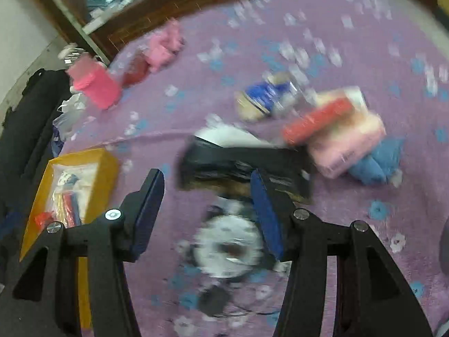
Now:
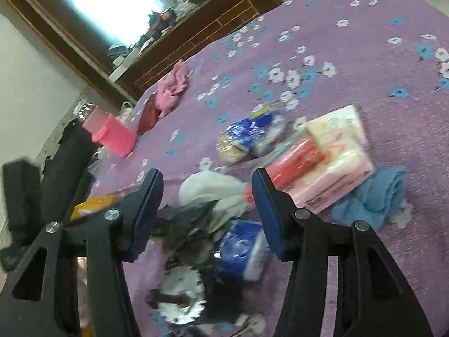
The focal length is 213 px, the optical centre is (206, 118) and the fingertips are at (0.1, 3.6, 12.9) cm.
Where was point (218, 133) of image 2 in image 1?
[226, 93]
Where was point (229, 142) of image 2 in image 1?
[249, 102]
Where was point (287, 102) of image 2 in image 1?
[297, 76]
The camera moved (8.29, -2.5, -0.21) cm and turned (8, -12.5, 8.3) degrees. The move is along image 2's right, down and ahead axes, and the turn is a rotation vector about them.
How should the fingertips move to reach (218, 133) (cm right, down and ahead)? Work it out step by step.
Match in image 1: (226, 93)
Lens distortion: small
Corrected for the turn = (226, 93) rotated by (-8, 12.5, -8.3) degrees = (272, 116)
Shift in x = 272 - 218 = 54 px
Pixels from centre = 272 - 206 = 66 px
Depth = (focal length · move right - pixels from centre · move ahead) / shift = (213 · 8.29 - 66 · (-0.21)) / 54 = (1765.77 - (-13.86)) / 54 = 1779.63 / 54 = 33.0 cm
Right of the camera = (x - centre x) · depth / focal length = (218 - 206) · 33.0 / 213 = 1.9 cm
Down from the camera = (y - centre y) · depth / focal length = (133 - 118) · 33.0 / 213 = 2.3 cm
Offset = (right, down, depth) - fingertips = (1.9, 2.3, 33.0) - (0.1, 3.6, 12.9) = (1.8, -1.3, 20.1) cm
Between the fingers? no
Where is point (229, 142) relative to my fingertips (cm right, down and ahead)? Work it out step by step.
Match in image 1: (249, 102)
Lens distortion: small
Corrected for the turn = (249, 102) rotated by (-8, 12.5, -8.3) degrees = (299, 122)
Shift in x = 299 - 229 = 70 px
Pixels from centre = 299 - 206 = 93 px
Depth = (focal length · move right - pixels from centre · move ahead) / shift = (213 · 8.29 - 93 · (-0.21)) / 70 = (1765.77 - (-19.53)) / 70 = 1785.3 / 70 = 25.5 cm
Right of the camera = (x - centre x) · depth / focal length = (229 - 206) · 25.5 / 213 = 2.8 cm
Down from the camera = (y - centre y) · depth / focal length = (142 - 118) · 25.5 / 213 = 2.9 cm
Offset = (right, down, depth) - fingertips = (2.8, 2.9, 25.5) - (0.1, 3.6, 12.9) = (2.7, -0.7, 12.6) cm
Between the fingers? no
